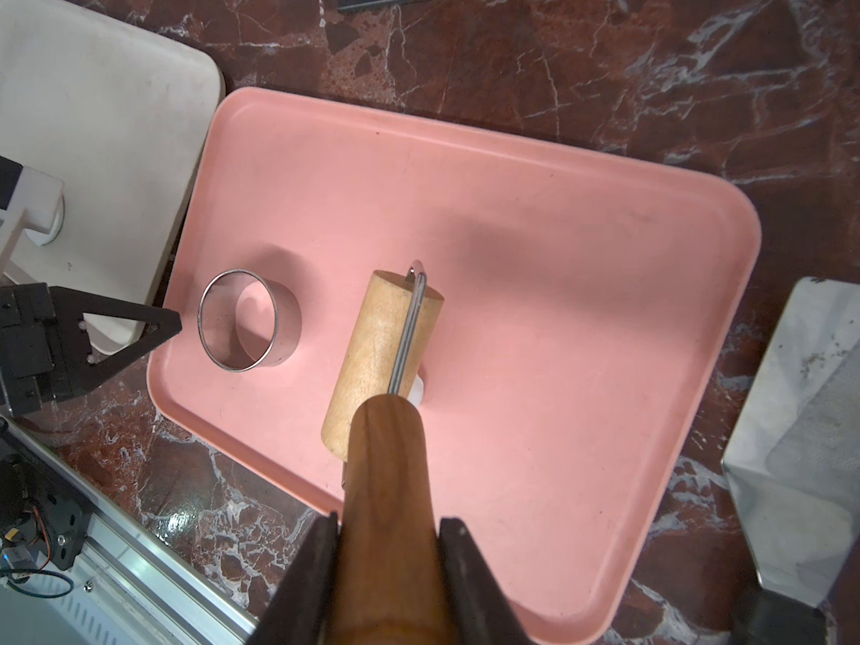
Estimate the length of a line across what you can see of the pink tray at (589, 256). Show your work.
Real span ≈ 38.1 cm
Edge pixels: (182, 234), (687, 432)
Span in the image = √((687 − 182)² + (432 − 234)²) = 542 px
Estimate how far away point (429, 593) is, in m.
0.065
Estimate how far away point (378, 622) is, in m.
0.058
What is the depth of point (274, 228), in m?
0.295
